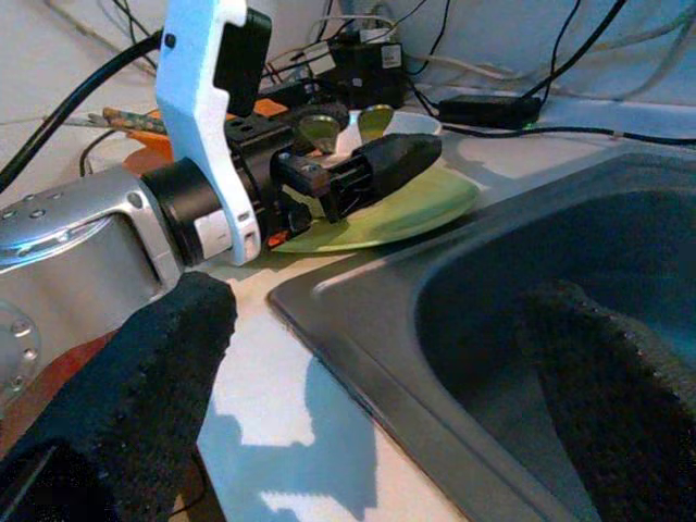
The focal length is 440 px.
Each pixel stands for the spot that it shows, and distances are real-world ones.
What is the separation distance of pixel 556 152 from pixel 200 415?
18.98 inches

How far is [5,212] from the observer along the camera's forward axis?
166mm

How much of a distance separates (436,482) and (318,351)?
0.288 feet

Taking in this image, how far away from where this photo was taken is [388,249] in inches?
12.06

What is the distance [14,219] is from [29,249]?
0.071ft

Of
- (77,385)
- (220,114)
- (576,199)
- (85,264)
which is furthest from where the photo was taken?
(576,199)

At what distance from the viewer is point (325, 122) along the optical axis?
0.24 meters

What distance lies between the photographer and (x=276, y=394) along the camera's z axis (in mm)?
200

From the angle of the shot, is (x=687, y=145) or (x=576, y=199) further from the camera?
(x=687, y=145)

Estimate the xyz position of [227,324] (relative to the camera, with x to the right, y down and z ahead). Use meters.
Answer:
(-0.027, 0.015, 0.099)

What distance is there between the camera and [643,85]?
461 millimetres

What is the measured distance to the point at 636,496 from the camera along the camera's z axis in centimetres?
6.7

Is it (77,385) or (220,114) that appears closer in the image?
(77,385)

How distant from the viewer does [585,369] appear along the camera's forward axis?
7.8cm

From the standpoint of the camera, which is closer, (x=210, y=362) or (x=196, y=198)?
(x=210, y=362)

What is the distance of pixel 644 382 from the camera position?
66 mm

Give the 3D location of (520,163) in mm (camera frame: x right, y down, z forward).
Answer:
(180, -96, 452)

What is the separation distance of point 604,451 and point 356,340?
15.8 cm

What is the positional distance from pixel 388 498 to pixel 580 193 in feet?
1.06

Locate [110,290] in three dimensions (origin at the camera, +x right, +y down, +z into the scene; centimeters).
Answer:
(-9.2, 1.4, 17.0)

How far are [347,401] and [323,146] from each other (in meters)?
0.14

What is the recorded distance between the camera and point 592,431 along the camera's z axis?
0.08 m

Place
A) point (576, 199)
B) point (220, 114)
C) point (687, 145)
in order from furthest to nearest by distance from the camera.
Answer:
point (687, 145) > point (576, 199) > point (220, 114)
